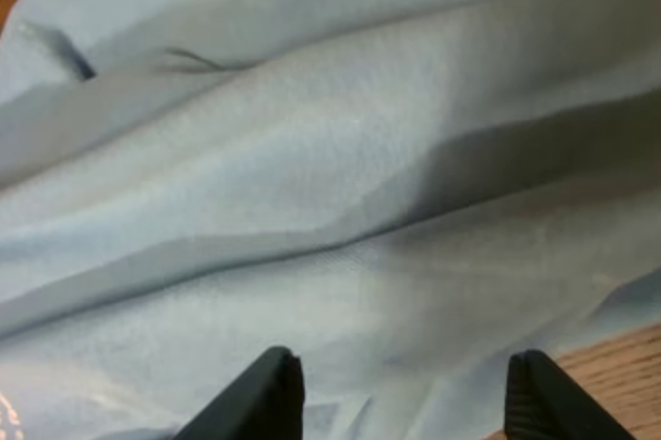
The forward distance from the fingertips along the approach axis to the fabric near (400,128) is 7.1 cm.
